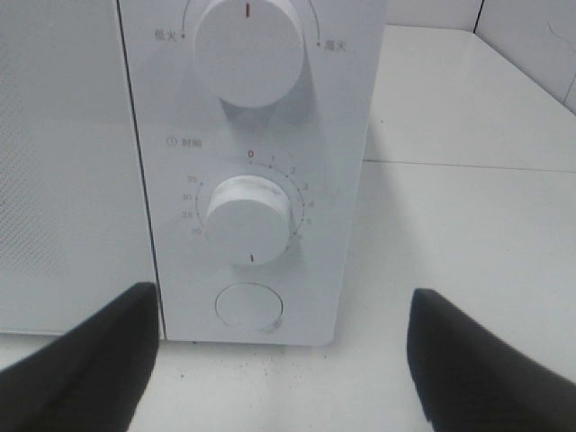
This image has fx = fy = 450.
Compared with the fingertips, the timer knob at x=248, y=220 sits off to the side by 0.6 inches left.
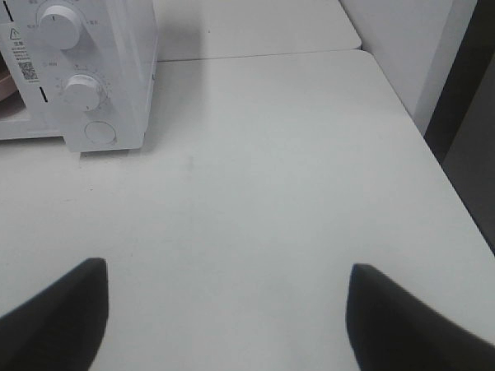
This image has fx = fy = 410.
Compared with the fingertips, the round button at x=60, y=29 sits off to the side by 6.0 inches left.
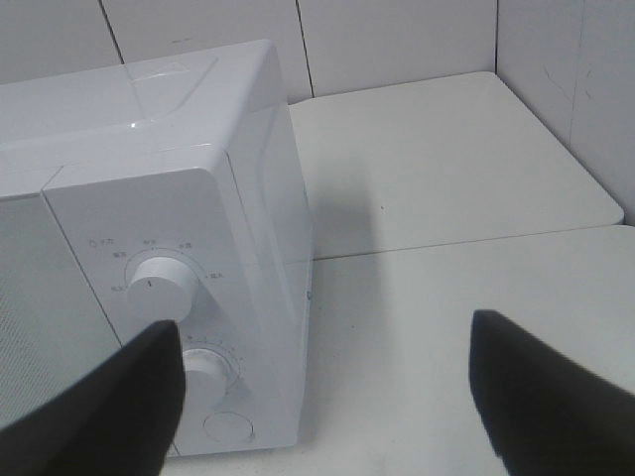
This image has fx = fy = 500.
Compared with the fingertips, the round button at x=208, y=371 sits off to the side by 2.6 inches left.
